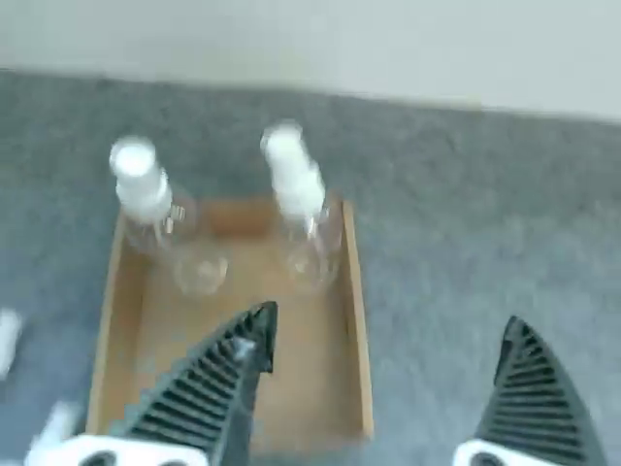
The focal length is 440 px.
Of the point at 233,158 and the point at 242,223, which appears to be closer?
the point at 242,223

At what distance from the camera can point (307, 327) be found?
0.980 feet

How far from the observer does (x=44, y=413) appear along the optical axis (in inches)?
10.93

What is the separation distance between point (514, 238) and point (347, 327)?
0.473ft

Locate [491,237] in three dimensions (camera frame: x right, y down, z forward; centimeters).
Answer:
(12.7, 0.3, 32.9)

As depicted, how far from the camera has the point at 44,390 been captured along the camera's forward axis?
283 mm

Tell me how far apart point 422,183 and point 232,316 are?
0.179m

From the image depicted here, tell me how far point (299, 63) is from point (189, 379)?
32.3cm

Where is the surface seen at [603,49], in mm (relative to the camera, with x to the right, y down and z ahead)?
(204, -134, 316)

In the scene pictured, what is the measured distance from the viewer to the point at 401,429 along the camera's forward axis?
0.893 ft

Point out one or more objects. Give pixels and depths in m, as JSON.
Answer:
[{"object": "cardboard box", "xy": [356, 321], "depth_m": 0.260}]

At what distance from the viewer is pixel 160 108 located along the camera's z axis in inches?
15.22

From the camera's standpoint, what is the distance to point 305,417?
0.901 ft

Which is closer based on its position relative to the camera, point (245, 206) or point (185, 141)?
point (245, 206)

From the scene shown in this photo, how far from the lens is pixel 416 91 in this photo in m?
0.374

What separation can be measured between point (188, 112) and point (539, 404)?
14.42 inches

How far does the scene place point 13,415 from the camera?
277mm

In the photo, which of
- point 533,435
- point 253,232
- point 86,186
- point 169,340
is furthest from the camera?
point 86,186
